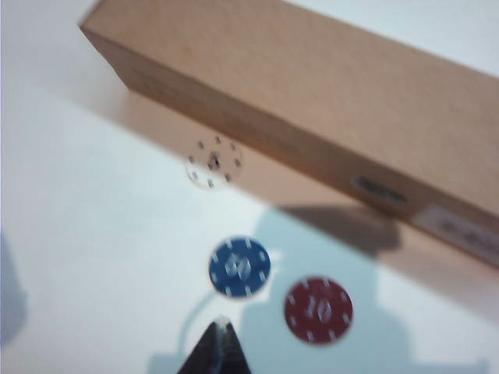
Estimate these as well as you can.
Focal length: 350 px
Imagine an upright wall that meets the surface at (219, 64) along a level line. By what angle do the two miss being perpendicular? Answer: Around 0 degrees
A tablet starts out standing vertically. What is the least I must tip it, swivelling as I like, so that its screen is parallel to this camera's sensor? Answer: Around 72 degrees
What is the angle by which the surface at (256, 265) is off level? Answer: Around 1 degree
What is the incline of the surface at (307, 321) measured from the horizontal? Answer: Around 2 degrees
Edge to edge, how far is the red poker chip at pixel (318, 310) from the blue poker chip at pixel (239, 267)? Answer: Around 1.5 centimetres
